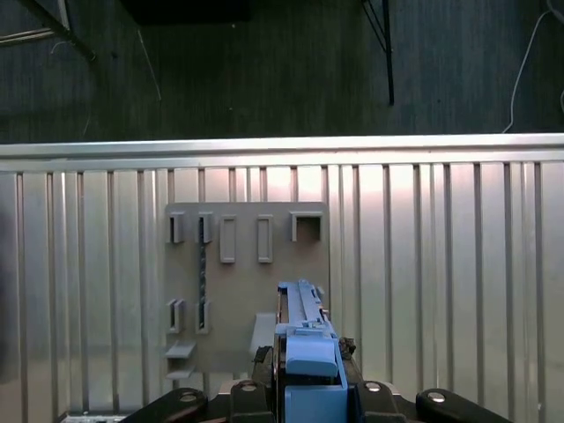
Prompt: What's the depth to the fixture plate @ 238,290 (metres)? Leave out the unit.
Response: 0.440

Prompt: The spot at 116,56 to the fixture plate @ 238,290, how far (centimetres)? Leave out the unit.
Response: 120.9

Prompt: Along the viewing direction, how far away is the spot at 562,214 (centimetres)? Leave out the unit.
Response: 44.8

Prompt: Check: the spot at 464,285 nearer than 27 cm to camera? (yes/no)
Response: no

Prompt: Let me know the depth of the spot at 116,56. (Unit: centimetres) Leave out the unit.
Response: 127.2

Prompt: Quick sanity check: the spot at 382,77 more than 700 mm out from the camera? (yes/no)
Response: yes

